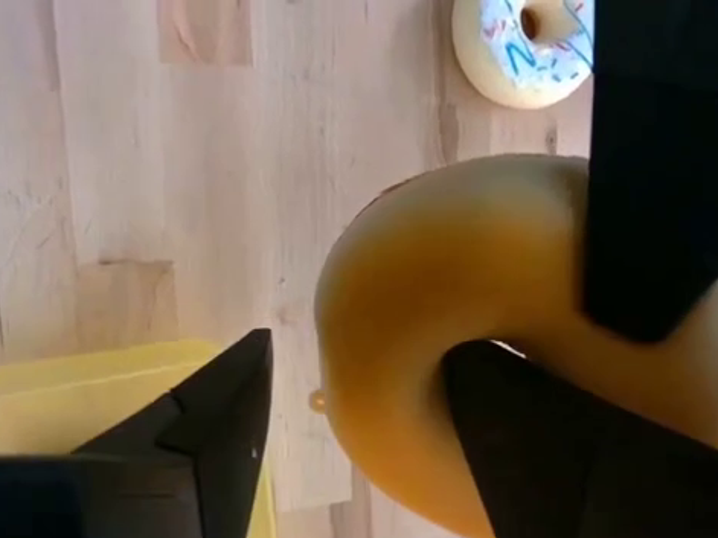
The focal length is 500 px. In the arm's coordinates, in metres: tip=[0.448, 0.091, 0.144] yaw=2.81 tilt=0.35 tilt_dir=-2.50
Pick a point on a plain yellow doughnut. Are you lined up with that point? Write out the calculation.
Plain yellow doughnut: pixel (416, 307)
Where the gripper would land: (369, 354)
Offset right in the picture ~ 0.000 m
Offset up in the picture ~ 0.015 m
Picture right, in the arm's axes = (cos(yaw), sin(yaw)) = (cos(2.81), sin(2.81)) = (-0.946, 0.326)
Picture up, in the arm's axes = (-sin(yaw), cos(yaw)) = (-0.326, -0.946)
Move = offset right * picture right + offset up * picture up = 0.000 * (-0.946, 0.326) + 0.015 * (-0.326, -0.946) = (-0.005, -0.014) m
New position = tip + move = (0.448, 0.091) + (-0.005, -0.014) = (0.443, 0.077) m
Distance to move = sqrt((-0.005)**2 + (-0.014)**2) = 0.015 m
Lined up (within 0.02 m)? 0.015 < 0.02, so yes
